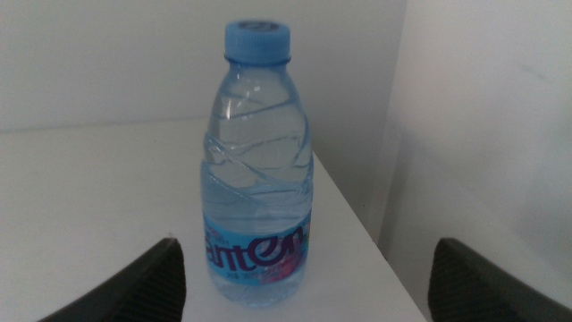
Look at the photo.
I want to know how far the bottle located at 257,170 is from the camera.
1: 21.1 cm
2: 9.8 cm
1
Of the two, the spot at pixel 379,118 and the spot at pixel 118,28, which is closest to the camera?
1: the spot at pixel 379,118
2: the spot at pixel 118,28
2
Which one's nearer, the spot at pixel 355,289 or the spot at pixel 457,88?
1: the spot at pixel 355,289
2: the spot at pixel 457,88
1
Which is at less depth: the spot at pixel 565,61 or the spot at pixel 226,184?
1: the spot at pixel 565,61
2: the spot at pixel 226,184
2
